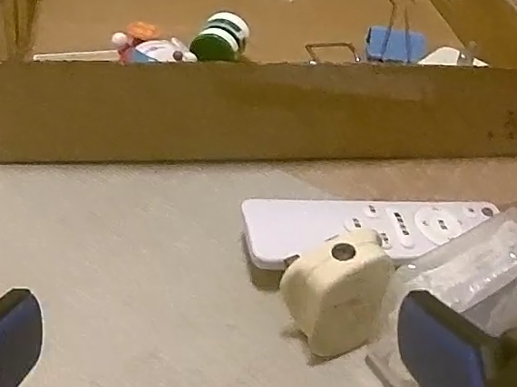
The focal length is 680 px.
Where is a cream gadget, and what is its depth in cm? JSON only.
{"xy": [335, 295], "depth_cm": 24.8}
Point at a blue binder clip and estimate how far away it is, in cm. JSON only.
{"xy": [390, 40], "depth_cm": 45.3}
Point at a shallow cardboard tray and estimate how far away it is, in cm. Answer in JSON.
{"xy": [265, 123], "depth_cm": 34.6}
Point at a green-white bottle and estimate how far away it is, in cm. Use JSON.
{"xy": [223, 35], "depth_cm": 41.1}
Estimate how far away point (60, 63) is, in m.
0.309
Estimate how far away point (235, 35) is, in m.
0.417
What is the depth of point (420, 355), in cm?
11.7
